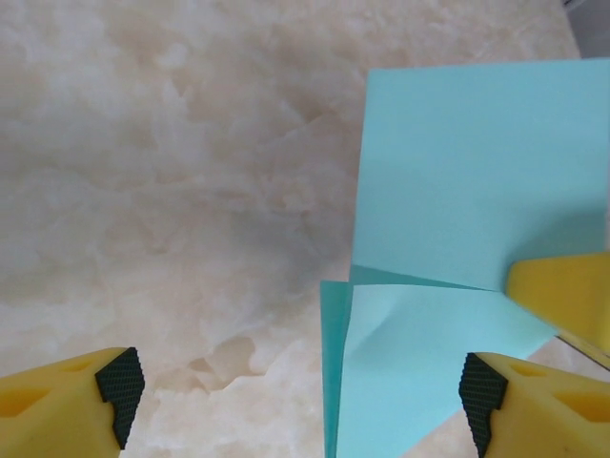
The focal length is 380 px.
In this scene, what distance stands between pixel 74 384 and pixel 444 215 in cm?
14.1

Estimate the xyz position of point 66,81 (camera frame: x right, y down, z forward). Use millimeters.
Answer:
(-138, -89, 220)

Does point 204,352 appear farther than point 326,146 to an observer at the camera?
No

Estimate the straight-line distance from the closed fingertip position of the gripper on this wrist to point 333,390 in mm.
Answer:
72

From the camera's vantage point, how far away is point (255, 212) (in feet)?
0.836

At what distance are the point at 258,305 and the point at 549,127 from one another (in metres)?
0.180

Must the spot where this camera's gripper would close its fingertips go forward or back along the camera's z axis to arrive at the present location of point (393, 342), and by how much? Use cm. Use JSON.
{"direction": "forward", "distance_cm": 5.9}

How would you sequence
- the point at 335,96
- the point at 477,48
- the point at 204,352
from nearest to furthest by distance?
the point at 204,352
the point at 335,96
the point at 477,48

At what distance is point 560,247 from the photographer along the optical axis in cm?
14.7

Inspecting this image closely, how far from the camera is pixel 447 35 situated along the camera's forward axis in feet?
1.349

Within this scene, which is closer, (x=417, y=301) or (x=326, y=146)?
(x=417, y=301)

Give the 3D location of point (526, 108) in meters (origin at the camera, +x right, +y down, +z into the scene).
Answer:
(0.097, -0.053, 0.158)

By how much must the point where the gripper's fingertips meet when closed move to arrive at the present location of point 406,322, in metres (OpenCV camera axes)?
(0.043, 0.003, 0.059)

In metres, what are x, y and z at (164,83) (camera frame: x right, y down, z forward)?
(-0.089, -0.099, 0.248)

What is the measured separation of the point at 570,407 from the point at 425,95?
0.452ft

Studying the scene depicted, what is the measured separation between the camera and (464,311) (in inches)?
5.94

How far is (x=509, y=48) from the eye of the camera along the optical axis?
1.531 feet

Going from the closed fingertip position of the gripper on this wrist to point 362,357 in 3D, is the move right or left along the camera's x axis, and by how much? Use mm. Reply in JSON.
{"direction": "right", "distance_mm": 25}

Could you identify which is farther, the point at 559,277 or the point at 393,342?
the point at 393,342

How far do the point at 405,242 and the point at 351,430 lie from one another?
0.081 meters

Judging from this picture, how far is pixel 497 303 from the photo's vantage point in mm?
149

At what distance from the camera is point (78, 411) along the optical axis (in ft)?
0.234

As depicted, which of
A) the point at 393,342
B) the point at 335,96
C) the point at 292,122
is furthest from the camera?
the point at 335,96

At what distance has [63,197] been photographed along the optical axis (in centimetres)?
20.5

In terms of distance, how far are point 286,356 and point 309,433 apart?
0.049 m

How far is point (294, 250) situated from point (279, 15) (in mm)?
198

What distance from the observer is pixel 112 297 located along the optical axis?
20.4 centimetres
